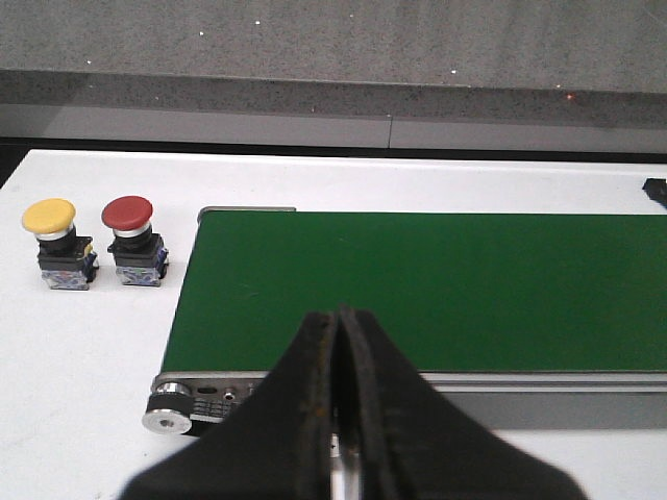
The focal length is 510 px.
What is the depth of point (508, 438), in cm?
35.2
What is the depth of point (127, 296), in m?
0.44
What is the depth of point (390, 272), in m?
0.38
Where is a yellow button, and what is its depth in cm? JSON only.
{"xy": [49, 216], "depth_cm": 39.7}
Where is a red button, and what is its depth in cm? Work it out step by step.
Pixel: (128, 213)
Endpoints: (102, 213), (151, 213)
Apparent span = 151 - 102 = 49 px
Physical span: about 3.7 cm
Distance from the camera = focal length * physical span / apparent span = 510 * 3.7 / 49 = 38.5 cm
